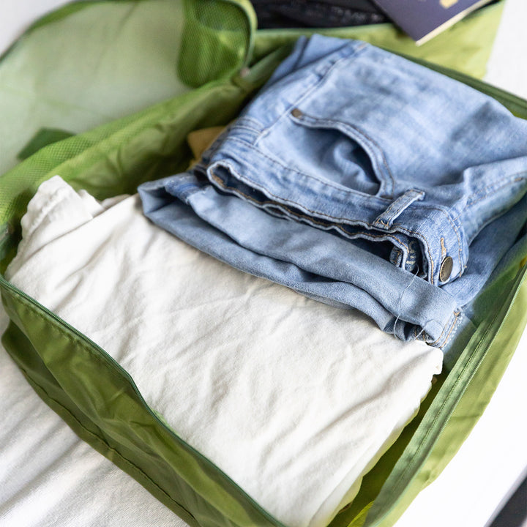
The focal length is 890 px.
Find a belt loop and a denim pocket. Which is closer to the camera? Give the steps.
Belt loop: pixel (398, 208), depth ≈ 68.9 cm
Denim pocket: pixel (342, 154), depth ≈ 76.0 cm
Depths: 68.9 < 76.0
Answer: belt loop
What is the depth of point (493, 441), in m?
0.666
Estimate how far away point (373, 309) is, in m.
0.648
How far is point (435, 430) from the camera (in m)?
0.609
